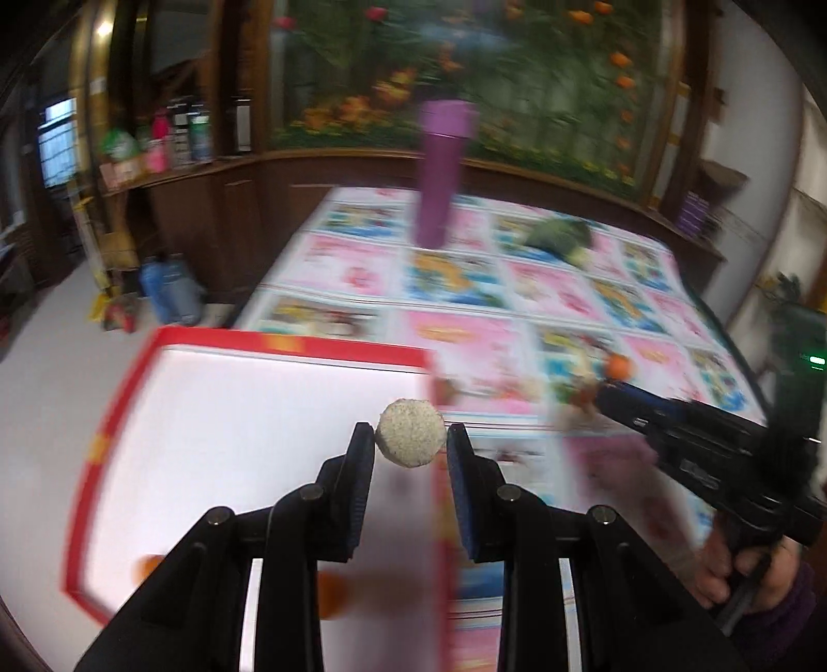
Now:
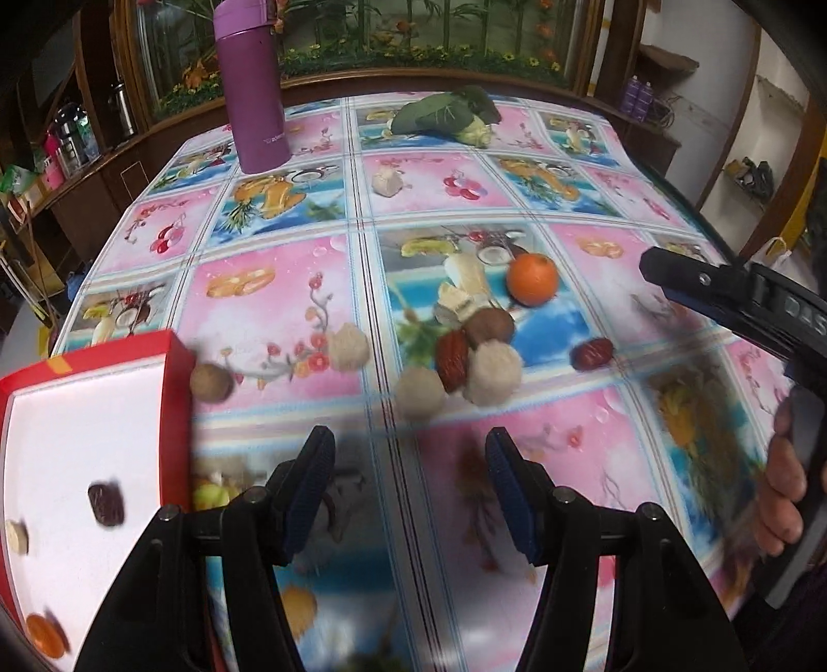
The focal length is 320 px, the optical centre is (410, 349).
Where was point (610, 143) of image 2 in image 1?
[666, 270]
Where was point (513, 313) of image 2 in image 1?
hidden
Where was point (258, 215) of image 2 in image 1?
[442, 287]
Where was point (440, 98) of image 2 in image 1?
[557, 224]
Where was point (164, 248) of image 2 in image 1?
[359, 285]
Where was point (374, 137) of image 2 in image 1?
[509, 244]
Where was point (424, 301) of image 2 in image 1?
[561, 372]
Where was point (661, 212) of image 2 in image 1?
[695, 330]
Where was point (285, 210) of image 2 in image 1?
[461, 289]
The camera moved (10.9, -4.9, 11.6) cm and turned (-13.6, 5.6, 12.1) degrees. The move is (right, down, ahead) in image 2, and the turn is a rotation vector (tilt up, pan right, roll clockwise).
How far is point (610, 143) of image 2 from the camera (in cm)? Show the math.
Same point in image 1: (666, 270)
Lens distortion: too large to triangulate
Depth ≈ 39.0 cm
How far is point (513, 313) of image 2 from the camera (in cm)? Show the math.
Same point in image 1: hidden, so can't triangulate
Depth ≈ 18.6 cm
